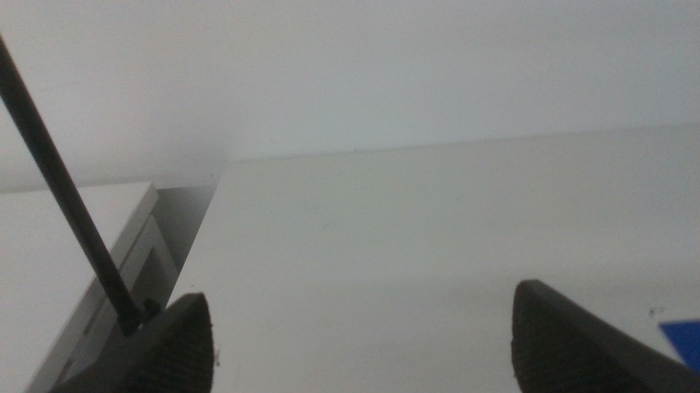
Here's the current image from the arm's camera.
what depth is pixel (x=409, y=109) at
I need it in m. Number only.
0.621
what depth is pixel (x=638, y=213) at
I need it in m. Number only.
0.500
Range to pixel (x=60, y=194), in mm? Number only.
413
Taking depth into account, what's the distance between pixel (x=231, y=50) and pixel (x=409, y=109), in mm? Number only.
226
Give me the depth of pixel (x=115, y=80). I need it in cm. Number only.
60.4
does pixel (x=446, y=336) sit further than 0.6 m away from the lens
no
